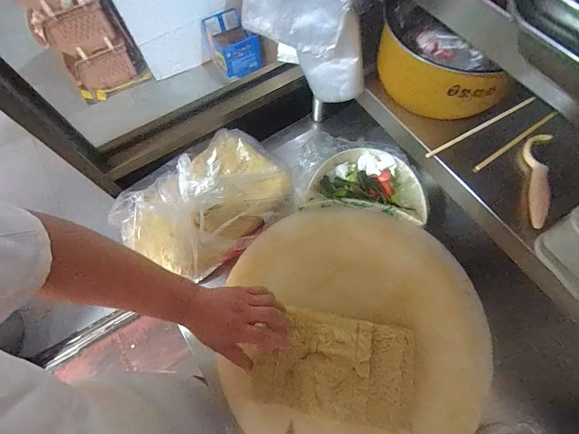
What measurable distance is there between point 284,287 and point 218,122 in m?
0.404

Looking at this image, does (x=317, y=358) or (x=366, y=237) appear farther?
(x=366, y=237)

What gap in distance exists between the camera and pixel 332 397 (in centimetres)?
45.9

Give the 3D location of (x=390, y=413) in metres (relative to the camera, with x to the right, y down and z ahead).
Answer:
(0.154, 0.299, 0.471)

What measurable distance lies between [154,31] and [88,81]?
520 millimetres

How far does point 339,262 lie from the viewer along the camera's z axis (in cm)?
60.1

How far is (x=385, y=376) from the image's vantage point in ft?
1.589

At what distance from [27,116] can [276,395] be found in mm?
574

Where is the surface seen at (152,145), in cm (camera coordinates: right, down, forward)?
(-29.5, -15.5, 66.7)

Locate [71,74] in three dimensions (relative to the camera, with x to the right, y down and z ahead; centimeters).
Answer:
(-127.3, -83.4, 180.6)

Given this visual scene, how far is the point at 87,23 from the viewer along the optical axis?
161.8 cm

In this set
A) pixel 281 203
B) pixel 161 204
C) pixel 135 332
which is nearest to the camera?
pixel 161 204

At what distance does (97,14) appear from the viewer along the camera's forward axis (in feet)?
5.186

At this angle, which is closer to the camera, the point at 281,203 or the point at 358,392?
the point at 358,392

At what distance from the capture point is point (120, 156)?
0.654 metres

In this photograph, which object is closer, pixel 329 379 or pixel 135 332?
pixel 329 379

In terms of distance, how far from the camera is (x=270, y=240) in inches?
24.43

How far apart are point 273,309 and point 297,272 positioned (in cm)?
14.8

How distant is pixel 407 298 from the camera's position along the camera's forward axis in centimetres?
56.3

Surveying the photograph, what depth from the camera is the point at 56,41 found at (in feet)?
5.433

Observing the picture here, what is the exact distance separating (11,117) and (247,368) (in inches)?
20.70

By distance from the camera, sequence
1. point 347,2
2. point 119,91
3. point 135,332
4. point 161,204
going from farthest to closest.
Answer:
point 119,91
point 135,332
point 161,204
point 347,2

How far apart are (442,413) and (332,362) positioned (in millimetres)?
193
